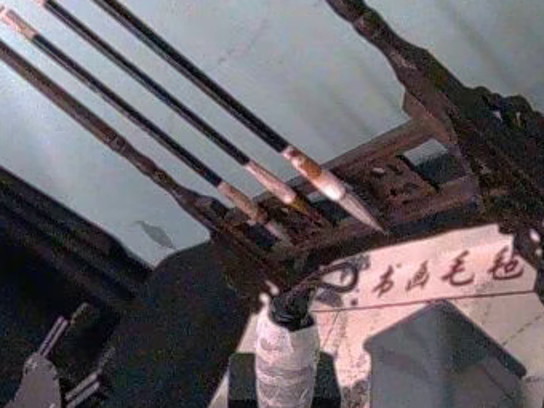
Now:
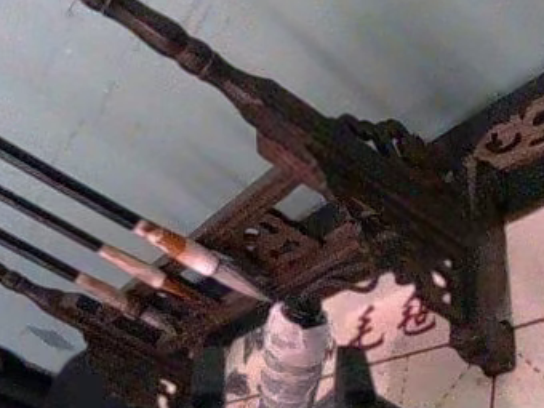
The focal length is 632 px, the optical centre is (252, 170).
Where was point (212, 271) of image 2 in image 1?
[339, 197]
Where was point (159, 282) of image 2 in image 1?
[289, 199]
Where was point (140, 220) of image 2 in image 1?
[287, 145]
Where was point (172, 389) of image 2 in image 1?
[275, 291]
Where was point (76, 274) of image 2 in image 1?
[219, 181]
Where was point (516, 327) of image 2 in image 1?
out of view
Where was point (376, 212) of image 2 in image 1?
[493, 172]
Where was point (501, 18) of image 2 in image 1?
out of view
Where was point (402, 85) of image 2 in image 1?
[531, 63]
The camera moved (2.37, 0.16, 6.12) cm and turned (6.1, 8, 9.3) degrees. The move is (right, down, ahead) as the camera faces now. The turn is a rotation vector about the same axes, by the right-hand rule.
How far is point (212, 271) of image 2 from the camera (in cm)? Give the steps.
Match in image 1: (339, 197)
Lens distortion: small
Without the rotation = (339, 197) rotated by (-6.1, -8, -9.3) degrees = (260, 257)
Shift in x = 260 - 212 = 48 px
Pixels from centre = 260 - 252 = 8 px
Depth = (focal length * move right - pixels from centre * move ahead) / shift = (632 * 2.37 - 8 * 6.12) / 48 = (1497.84 - 48.96) / 48 = 1448.88 / 48 = 30.2 cm
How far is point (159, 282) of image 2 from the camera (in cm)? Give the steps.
Match in image 1: (289, 199)
Lens distortion: small
Without the rotation = (289, 199) rotated by (-6.1, -8, -9.3) degrees = (211, 268)
Shift in x = 211 - 159 = 52 px
Pixels from centre = 211 - 252 = -41 px
Depth = (focal length * move right - pixels from centre * move ahead) / shift = (632 * 2.37 - (-41) * 6.12) / 52 = (1497.84 - (-250.92)) / 52 = 1748.76 / 52 = 33.6 cm
